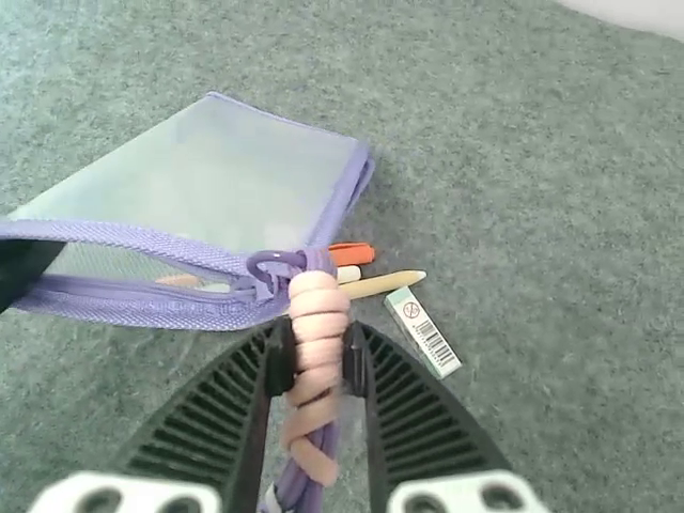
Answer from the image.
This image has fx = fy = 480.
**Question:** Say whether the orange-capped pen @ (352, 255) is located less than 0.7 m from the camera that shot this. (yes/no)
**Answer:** Yes

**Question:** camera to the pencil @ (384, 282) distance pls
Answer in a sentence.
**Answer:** The pencil @ (384, 282) sits about 0.303 m away.

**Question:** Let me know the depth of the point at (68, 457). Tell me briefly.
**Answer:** Estimated at 0.268 m.

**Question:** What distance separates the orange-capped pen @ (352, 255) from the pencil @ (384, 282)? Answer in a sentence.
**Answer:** I'd say 0.027 m.

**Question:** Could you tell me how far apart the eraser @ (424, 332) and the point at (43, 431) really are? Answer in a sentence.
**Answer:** It comes to 0.225 m.

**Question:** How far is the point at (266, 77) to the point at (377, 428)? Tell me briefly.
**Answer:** Estimated: 0.328 m.

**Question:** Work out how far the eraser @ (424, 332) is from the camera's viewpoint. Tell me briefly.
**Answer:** Approximately 0.287 m.

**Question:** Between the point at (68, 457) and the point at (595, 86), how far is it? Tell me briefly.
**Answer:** Approximately 0.435 m.

